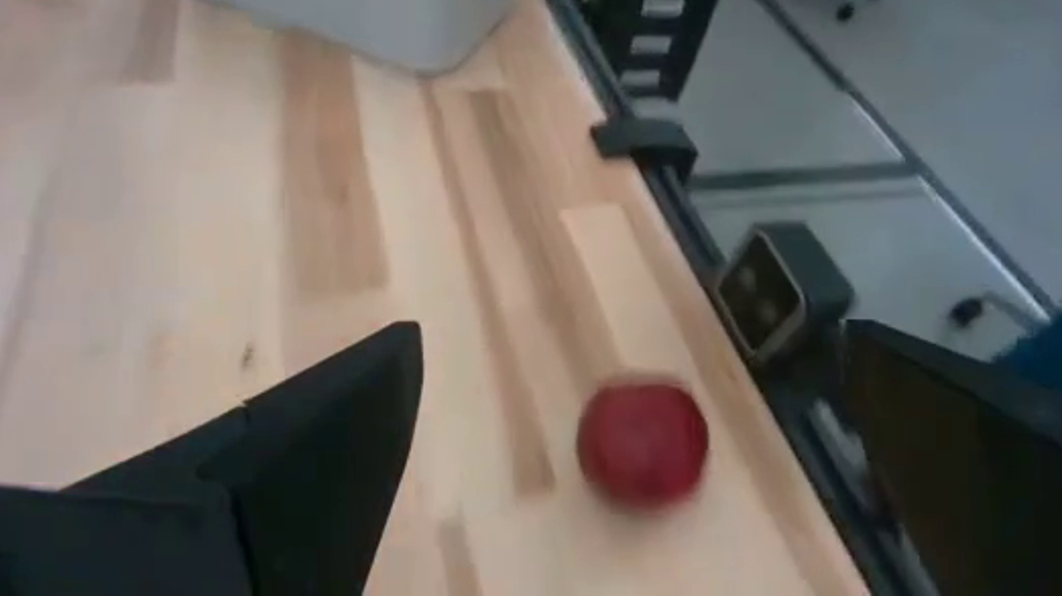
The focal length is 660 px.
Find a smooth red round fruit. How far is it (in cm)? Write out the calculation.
Location: (643, 430)
Endpoints: (578, 444), (706, 444)
Apparent size = 706 − 578 = 128 px
Actual size ≈ 4.4 cm
Depth = focal length × actual size / apparent size = 660 × 4.4 / 128 = 22.7 cm
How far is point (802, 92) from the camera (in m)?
2.098
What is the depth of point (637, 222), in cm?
34.3
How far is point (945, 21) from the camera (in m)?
2.726
